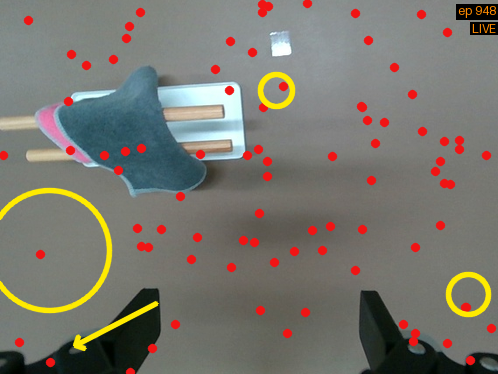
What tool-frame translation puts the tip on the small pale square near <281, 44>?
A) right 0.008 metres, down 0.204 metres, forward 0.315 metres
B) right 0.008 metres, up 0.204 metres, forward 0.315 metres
B

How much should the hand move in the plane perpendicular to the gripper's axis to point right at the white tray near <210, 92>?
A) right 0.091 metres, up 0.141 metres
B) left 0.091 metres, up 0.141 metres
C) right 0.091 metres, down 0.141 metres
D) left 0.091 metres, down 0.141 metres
B

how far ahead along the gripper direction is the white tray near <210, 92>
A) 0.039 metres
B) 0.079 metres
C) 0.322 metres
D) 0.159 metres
C

